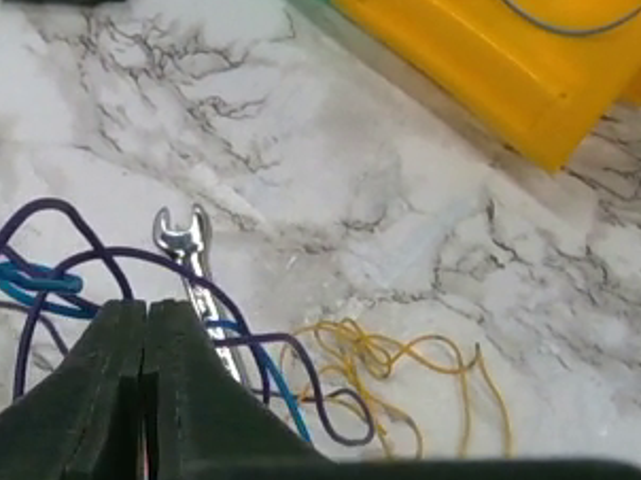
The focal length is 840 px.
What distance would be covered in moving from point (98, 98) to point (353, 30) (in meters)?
0.124

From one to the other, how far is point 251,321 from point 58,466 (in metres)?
0.268

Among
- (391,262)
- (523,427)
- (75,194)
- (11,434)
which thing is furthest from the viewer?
(75,194)

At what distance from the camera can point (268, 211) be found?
0.357m

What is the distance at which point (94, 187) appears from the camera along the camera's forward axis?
14.67 inches

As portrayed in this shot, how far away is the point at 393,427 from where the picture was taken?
320 mm

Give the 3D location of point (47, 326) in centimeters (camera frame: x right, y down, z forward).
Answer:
(-11.8, 3.8, 35.1)

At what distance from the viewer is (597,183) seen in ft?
1.127

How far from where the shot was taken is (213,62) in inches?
15.24

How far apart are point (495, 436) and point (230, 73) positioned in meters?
0.193

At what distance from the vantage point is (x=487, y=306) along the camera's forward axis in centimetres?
33.2

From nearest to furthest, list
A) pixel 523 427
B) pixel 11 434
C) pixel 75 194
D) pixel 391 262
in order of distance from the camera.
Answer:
pixel 11 434
pixel 523 427
pixel 391 262
pixel 75 194

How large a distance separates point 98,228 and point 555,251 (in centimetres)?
19.0

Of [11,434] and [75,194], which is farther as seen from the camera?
[75,194]

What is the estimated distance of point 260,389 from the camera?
0.330m

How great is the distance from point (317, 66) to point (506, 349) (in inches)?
5.80

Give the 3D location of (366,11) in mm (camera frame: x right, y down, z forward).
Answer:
(18, -94, 346)

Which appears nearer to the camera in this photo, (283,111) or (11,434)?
(11,434)

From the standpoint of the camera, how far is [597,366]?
0.319 meters

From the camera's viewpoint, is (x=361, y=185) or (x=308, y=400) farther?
(x=361, y=185)

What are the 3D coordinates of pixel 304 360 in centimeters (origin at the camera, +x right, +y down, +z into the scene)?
(-0.7, 4.7, 33.3)

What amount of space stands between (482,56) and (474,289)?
89mm

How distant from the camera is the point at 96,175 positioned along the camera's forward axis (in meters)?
0.375
